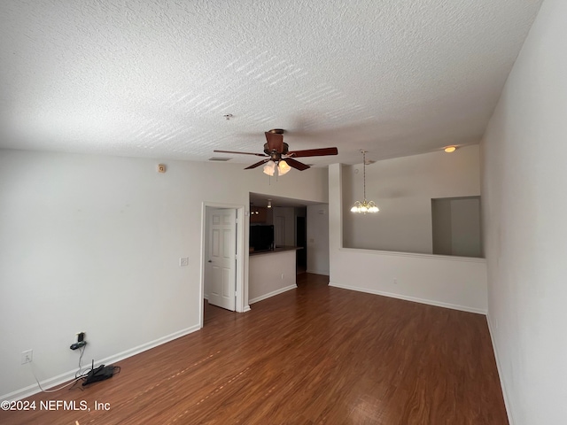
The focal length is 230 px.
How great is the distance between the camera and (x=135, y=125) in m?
2.14

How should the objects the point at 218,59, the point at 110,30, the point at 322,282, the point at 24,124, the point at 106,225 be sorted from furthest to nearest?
the point at 322,282 → the point at 106,225 → the point at 24,124 → the point at 218,59 → the point at 110,30

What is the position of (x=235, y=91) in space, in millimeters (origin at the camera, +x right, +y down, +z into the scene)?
(-360, -902, 1745)

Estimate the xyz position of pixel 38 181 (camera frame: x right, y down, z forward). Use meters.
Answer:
(-2.61, -0.34, 2.49)

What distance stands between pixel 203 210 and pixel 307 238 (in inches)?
177

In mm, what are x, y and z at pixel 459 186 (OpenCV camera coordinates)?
(3763, -559, 5008)

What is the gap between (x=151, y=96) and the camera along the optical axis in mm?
1707

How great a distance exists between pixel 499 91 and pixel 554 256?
176cm

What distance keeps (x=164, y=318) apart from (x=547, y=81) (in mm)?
4358

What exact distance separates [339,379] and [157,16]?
3289 millimetres

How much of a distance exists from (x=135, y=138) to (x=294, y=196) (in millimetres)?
3642

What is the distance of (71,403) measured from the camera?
7.50ft

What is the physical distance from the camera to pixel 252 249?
5.36 metres

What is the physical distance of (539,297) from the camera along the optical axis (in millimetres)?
1251

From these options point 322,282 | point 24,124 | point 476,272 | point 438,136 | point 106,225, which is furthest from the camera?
point 322,282

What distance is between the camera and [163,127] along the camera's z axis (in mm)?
2254

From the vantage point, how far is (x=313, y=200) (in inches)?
239

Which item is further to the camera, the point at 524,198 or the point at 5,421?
the point at 5,421

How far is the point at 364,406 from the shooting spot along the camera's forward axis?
85.0 inches

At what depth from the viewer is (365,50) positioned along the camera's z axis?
1378mm

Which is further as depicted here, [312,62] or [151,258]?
[151,258]

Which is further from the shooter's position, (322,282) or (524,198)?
(322,282)

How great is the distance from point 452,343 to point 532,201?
279 cm
